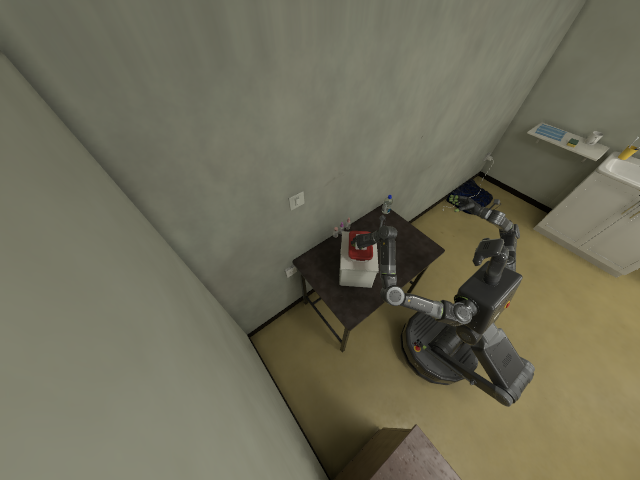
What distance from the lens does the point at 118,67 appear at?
59.1 cm

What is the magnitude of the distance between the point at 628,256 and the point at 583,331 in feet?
2.739

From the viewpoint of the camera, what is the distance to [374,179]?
1.685 meters

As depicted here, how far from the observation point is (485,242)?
1.125m

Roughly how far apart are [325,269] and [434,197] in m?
1.827

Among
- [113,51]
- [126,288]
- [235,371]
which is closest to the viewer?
[126,288]

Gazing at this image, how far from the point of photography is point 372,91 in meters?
1.153

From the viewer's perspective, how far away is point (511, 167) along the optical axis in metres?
2.956

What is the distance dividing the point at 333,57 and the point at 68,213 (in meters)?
0.961

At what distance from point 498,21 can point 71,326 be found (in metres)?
2.201

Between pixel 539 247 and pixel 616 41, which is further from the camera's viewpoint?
pixel 539 247

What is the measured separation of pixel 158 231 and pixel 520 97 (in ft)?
10.914

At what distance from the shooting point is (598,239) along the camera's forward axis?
2.288m

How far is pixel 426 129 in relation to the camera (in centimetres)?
168.9

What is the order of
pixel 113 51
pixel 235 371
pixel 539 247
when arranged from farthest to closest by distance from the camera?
pixel 539 247, pixel 235 371, pixel 113 51

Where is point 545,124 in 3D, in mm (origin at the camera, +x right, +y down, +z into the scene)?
(2321, -1189, 2499)

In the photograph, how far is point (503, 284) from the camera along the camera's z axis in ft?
3.836

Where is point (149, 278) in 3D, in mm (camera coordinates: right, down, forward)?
(-365, 82, 520)

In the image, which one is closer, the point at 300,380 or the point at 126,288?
the point at 126,288

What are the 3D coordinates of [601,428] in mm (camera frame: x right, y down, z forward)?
(1941, 1300, 1674)

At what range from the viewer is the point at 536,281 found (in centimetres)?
235.2

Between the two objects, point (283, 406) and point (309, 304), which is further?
point (309, 304)

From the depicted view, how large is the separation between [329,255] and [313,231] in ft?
0.714
